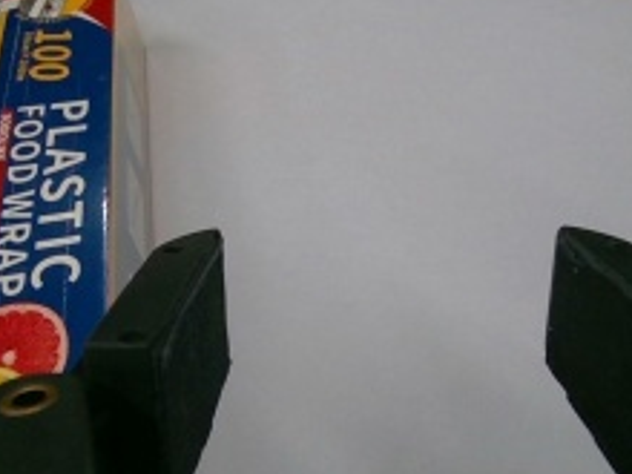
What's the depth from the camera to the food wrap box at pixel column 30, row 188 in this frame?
~8.1 inches
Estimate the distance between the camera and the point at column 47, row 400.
~2.6 inches
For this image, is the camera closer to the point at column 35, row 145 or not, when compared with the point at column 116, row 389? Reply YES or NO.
NO
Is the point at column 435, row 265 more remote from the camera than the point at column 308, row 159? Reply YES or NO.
NO
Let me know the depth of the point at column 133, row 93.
~10.9 inches
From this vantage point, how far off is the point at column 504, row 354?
~8.7 inches
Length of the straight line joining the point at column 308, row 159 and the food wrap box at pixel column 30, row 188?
~4.8 inches
